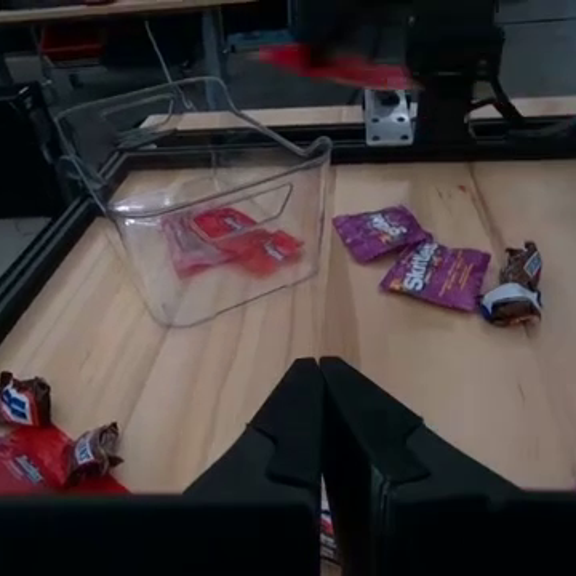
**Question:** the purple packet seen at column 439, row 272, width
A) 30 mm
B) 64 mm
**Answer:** B) 64 mm

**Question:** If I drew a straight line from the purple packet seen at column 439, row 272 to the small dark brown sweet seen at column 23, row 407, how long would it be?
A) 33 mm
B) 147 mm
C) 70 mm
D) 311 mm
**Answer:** D) 311 mm

